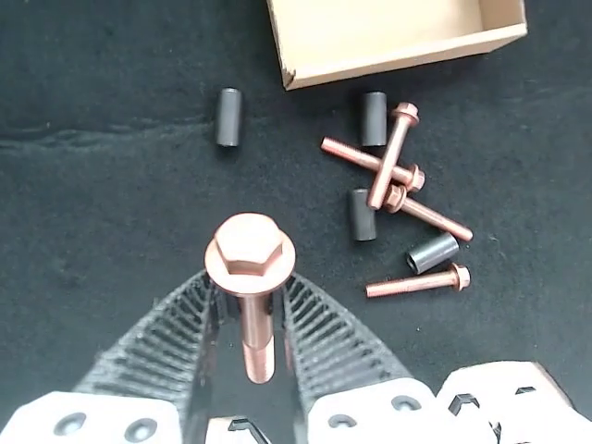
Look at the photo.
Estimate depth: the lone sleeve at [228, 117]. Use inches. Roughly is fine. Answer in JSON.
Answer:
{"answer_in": 11}
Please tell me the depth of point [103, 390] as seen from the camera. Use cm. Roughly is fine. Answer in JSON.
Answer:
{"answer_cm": 8}
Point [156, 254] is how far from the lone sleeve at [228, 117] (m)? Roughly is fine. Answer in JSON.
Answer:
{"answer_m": 0.10}
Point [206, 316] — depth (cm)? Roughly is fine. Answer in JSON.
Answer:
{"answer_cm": 10}
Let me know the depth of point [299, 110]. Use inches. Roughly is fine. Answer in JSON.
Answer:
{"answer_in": 11}
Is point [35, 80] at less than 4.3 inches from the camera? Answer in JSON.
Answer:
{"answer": false}
